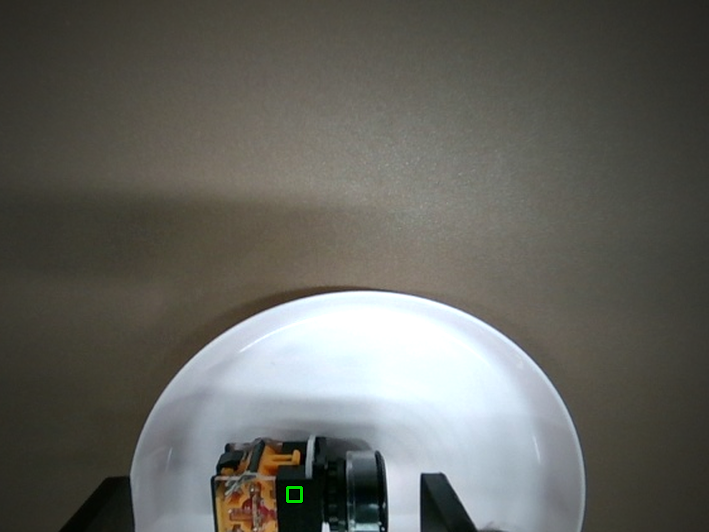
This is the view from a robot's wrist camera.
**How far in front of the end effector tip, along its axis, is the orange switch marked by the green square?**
1.7 cm

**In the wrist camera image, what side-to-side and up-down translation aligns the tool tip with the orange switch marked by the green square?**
right by 0.6 cm, down by 1.3 cm

